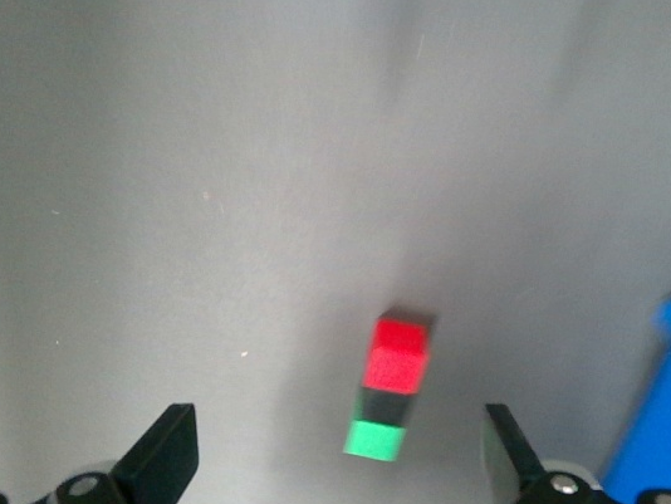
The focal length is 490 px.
| range delta the spot at pixel 44,392 minus the spot at pixel 584,121 | 4.9 inches |
| camera depth of the spot at pixel 277,298 | 14.2 inches |
| camera depth of the spot at pixel 16,238 | 13.9 inches |
| the spot at pixel 483,351 depth | 14.4 inches |
| the spot at pixel 483,351 ↔ the spot at pixel 16,238 distance | 13.7 inches |
| the spot at pixel 189,224 distance from viewpoint | 13.3 inches |
| depth of the spot at pixel 407,97 | 11.5 inches |
